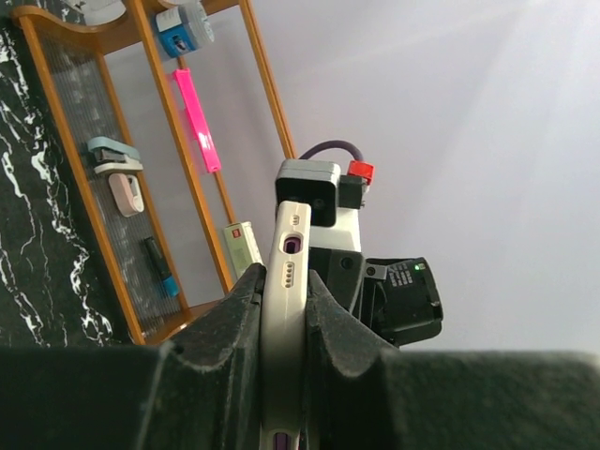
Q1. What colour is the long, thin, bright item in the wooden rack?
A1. Bright pink

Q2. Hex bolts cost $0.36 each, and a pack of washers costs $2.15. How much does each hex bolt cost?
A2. Each hex bolt costs $0.36.

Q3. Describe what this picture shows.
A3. A black gripper points towards a white and black robot arm, beside a wooden rack of small items and a dark marbled surface.

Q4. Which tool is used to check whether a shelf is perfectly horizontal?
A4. A spirit level

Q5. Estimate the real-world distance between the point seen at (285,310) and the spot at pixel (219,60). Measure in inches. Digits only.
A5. 27.7

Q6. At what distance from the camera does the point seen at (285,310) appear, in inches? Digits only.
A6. 4.2

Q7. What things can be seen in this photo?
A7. Wooden rack, small stationery-like items, robot parts, dark marbled surface, black gripper

